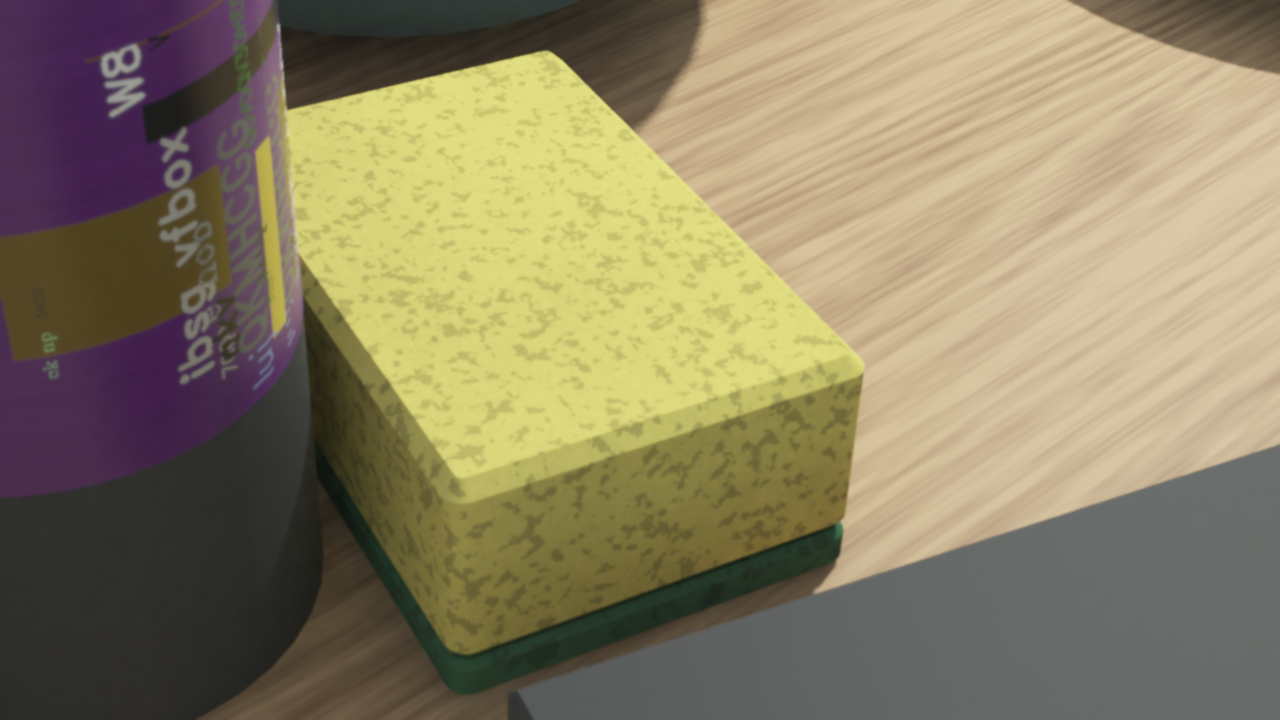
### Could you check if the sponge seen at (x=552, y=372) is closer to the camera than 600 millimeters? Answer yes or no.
Yes

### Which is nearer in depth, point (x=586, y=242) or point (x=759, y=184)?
Point (x=586, y=242)

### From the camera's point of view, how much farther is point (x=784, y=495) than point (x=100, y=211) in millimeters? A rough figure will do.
56 millimeters

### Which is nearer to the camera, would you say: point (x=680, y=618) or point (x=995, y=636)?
Point (x=995, y=636)

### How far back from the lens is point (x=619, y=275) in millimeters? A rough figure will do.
255 millimeters

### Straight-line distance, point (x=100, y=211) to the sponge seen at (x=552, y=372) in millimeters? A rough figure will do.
64 millimeters

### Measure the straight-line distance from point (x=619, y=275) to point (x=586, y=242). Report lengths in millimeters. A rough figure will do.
8 millimeters

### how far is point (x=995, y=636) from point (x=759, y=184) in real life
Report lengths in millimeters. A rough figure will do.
132 millimeters

